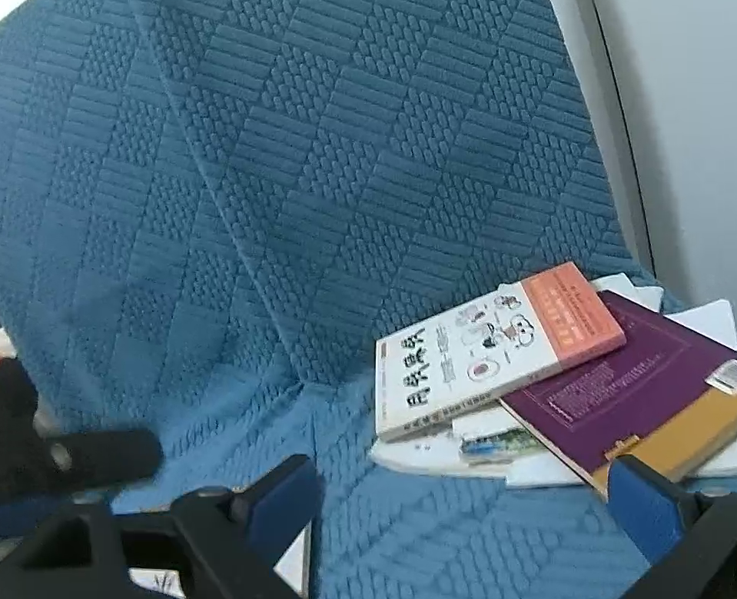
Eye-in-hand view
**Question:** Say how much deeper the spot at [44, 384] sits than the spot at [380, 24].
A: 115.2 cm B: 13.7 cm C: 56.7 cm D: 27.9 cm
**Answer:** B

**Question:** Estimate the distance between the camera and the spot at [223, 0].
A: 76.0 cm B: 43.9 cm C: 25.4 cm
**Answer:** B

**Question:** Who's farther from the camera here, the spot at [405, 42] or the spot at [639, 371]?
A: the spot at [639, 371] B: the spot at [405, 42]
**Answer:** B

